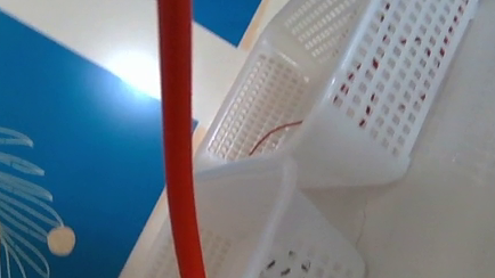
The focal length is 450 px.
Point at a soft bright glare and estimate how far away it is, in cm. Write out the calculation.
Location: (137, 66)
Edge pixels: (132, 86), (145, 52)
Size in pixels = √((145 − 132)² + (86 − 52)²) = 36 px
Physical size ≈ 5.1 cm
Distance from the camera = focal length × physical size / size in pixels = 450 × 5.1 / 36 = 63.8 cm
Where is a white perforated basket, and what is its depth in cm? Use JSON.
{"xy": [350, 63], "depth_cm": 29.7}
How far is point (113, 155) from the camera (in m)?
0.598
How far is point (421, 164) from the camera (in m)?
0.343
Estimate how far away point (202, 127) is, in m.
0.631
